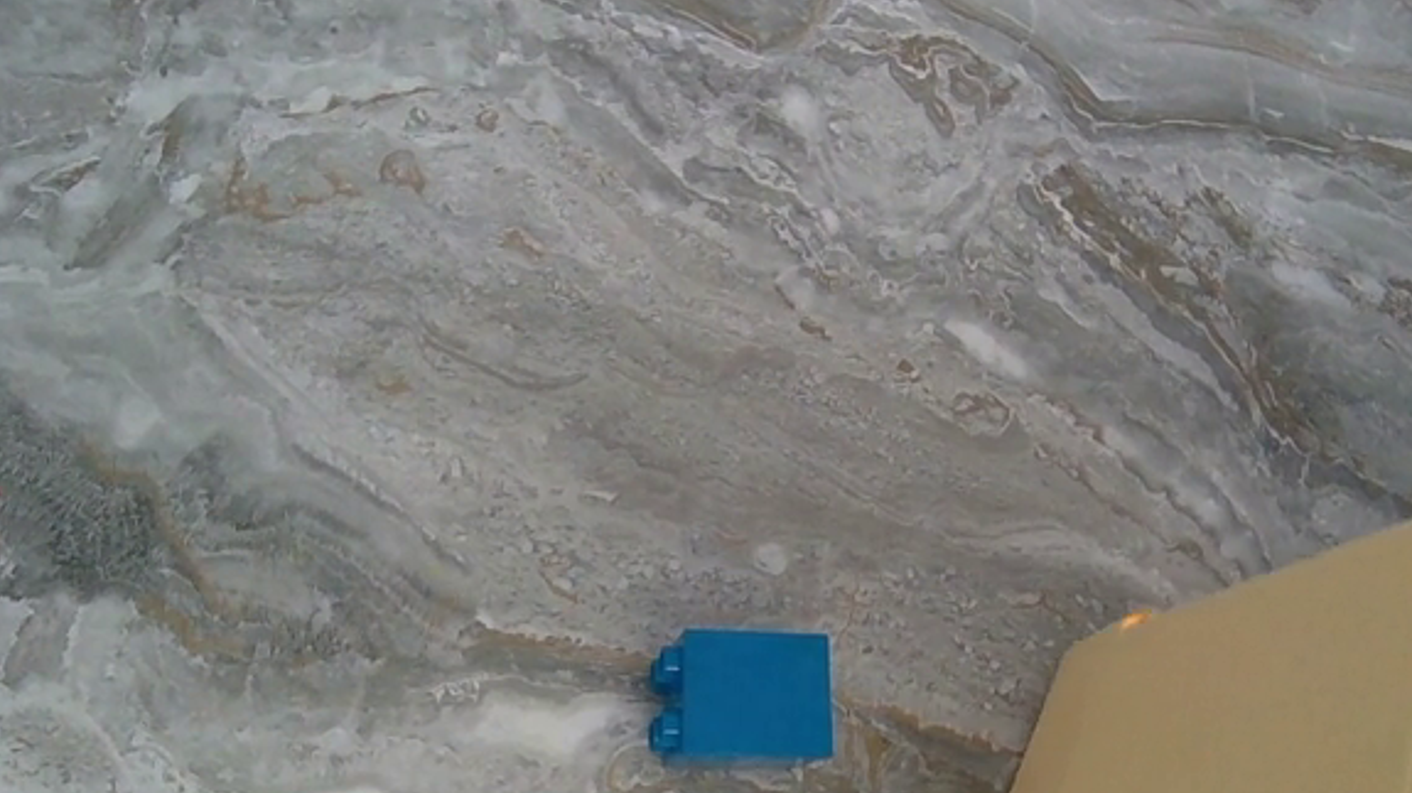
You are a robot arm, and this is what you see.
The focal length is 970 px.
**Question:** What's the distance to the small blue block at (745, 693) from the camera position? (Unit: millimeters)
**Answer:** 243 mm

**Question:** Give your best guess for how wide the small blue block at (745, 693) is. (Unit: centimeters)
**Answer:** 3 cm

